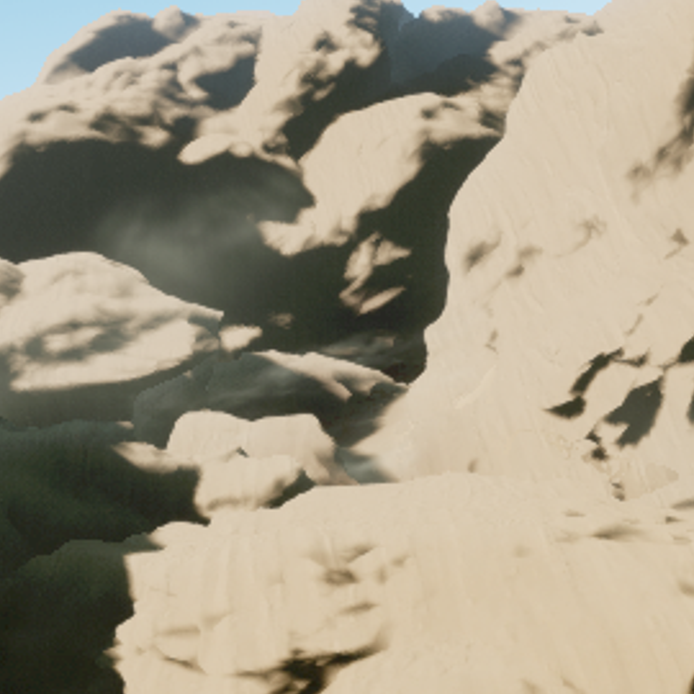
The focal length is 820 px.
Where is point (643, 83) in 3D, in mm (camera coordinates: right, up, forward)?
(25757, 22768, 66922)

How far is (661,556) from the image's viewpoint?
28.7 meters

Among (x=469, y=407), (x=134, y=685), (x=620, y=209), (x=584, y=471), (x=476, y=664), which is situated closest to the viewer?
(x=476, y=664)

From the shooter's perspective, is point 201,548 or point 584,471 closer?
point 201,548

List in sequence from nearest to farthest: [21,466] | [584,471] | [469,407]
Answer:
[21,466] < [584,471] < [469,407]

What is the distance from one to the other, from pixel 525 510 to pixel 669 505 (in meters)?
28.4

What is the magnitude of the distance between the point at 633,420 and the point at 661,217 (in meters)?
17.2

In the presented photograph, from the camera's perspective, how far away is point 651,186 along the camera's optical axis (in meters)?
68.7

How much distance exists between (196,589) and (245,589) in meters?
1.72

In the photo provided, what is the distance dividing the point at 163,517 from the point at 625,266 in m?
41.3

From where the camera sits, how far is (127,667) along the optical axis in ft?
98.8

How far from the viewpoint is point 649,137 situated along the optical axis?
6669 cm

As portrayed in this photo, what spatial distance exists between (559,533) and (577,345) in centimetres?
3973

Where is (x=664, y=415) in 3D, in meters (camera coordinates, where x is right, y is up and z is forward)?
(23.35, -4.41, 61.85)

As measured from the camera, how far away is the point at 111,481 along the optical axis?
52607 mm

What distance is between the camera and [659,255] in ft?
217

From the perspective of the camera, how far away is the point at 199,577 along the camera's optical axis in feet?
104

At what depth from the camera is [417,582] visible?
30.3 m

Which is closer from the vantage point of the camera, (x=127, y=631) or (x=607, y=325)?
(x=127, y=631)

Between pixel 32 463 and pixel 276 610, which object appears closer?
pixel 276 610

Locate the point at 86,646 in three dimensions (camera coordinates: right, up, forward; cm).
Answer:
(-935, -1029, 3334)

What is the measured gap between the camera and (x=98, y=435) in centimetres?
5540

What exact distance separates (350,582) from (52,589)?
1355 centimetres
